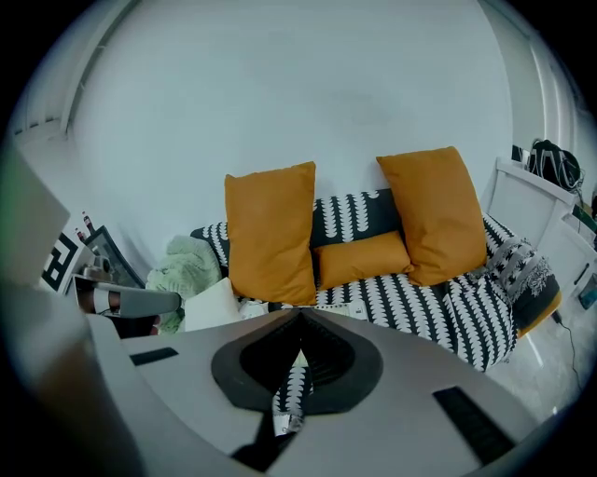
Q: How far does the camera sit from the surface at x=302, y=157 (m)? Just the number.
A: 0.517
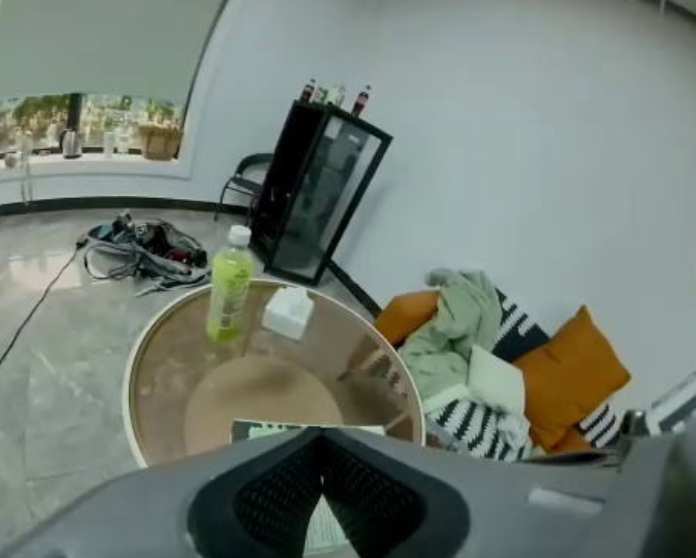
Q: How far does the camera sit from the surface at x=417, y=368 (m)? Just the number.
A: 0.678
